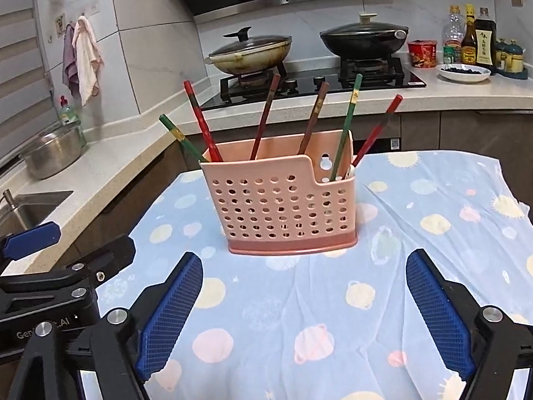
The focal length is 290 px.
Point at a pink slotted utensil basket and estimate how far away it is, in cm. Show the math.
Position in the image: (273, 203)
Opposite edges: (213, 203), (354, 188)
Apparent size = √((354 − 213)² + (203 − 188)²) = 142 px
Real size ≈ 17.8 cm
Depth = focal length × real size ÷ apparent size = 290 × 17.8 ÷ 142 = 36.4 cm
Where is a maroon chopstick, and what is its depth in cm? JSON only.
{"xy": [275, 79], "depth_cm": 34.3}
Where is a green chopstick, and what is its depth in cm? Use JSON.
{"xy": [359, 77], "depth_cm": 34.6}
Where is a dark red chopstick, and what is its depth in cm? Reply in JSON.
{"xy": [398, 99], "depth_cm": 27.8}
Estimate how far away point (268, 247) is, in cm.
38.7
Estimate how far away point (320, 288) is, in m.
0.33
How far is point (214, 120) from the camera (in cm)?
81.9
